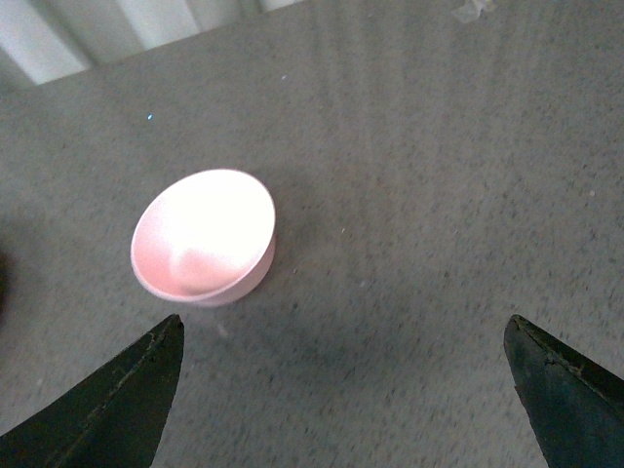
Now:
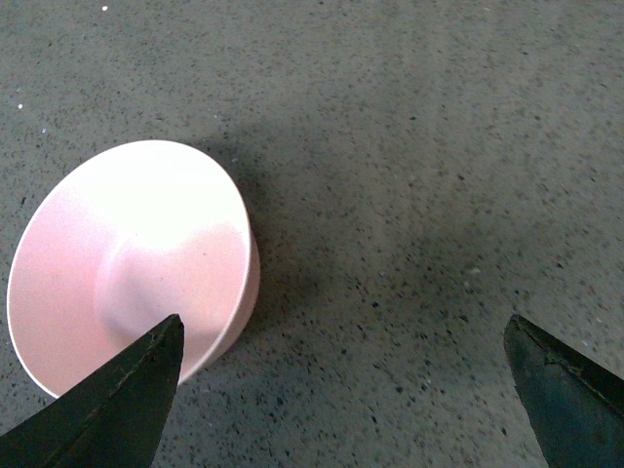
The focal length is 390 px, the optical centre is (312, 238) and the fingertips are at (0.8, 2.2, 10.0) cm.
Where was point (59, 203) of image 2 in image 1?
[158, 209]
